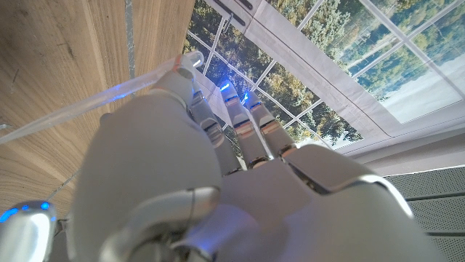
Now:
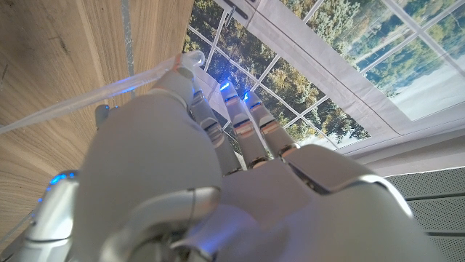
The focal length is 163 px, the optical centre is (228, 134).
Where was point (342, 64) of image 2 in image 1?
[335, 69]
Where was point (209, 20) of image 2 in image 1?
[208, 25]
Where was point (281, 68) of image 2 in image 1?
[277, 72]
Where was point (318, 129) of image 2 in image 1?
[313, 132]
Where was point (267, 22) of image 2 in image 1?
[263, 28]
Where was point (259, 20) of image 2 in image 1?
[256, 27]
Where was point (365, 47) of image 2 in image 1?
[356, 54]
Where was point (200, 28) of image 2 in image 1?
[199, 34]
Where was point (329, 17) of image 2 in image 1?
[322, 25]
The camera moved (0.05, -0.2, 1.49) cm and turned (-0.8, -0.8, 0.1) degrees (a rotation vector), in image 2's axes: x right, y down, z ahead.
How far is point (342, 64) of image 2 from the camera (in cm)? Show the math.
Same point in image 1: (335, 69)
Lens distortion: small, but non-square pixels can throw off triangulation
Estimated depth ≈ 43.5 cm
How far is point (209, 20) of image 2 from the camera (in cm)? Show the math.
Same point in image 1: (208, 25)
Lens distortion: small, but non-square pixels can throw off triangulation
Estimated depth ≈ 51.2 cm
